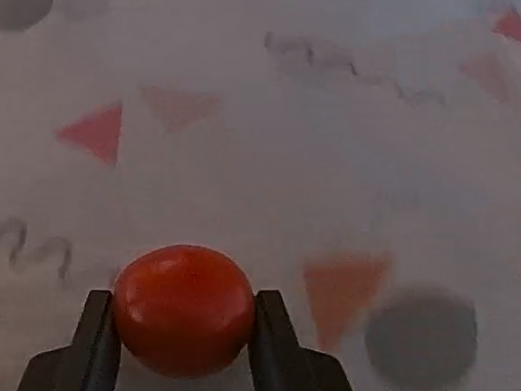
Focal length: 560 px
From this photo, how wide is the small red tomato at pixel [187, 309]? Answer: roughly 2.8cm
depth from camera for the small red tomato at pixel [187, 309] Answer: Roughly 10.6cm.
